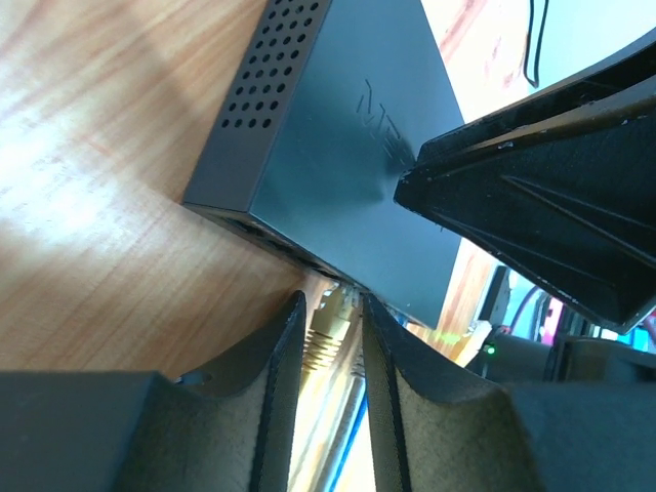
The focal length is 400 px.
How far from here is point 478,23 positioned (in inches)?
10.29

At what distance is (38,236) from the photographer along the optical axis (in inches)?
3.07

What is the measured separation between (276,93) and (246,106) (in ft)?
0.034

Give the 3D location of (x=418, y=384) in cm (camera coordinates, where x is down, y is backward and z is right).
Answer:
(2.3, -6.9, 1.4)

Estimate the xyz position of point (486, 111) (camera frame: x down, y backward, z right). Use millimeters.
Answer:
(-107, -308, 117)

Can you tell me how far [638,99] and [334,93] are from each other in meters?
0.072

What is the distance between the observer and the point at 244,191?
0.092 meters

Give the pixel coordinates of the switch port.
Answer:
(330, 275)

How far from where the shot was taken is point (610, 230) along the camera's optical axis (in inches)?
4.30

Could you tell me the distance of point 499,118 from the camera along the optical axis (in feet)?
0.448

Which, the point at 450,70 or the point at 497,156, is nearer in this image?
the point at 497,156

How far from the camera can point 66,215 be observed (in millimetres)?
82

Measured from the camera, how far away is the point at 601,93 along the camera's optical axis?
120 mm

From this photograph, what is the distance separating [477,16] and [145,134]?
248mm

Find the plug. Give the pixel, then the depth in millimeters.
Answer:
(326, 332), 142 millimeters

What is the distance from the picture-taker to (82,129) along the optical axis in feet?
0.267

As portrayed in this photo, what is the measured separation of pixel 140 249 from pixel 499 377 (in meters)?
0.360

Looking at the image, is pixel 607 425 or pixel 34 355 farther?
pixel 34 355

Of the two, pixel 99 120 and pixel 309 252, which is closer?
pixel 99 120
